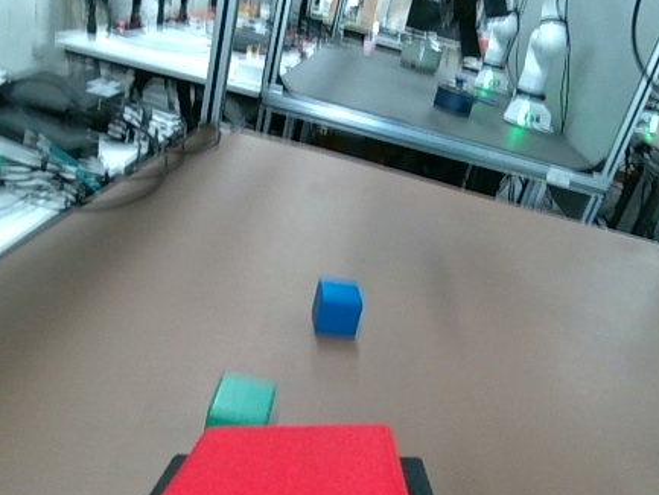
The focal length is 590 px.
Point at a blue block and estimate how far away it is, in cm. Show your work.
Position in the image: (337, 311)
Endpoints: (333, 336), (342, 280)
Span in pixels = √((342 - 333)² + (336 - 280)²) = 57 px
Actual span ≈ 6.8 cm
Distance = focal length · actual span / span in pixels = 590 · 6.8 / 57 = 70.4 cm
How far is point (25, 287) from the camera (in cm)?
65.4
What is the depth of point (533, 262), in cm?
111.6
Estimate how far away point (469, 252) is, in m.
1.083
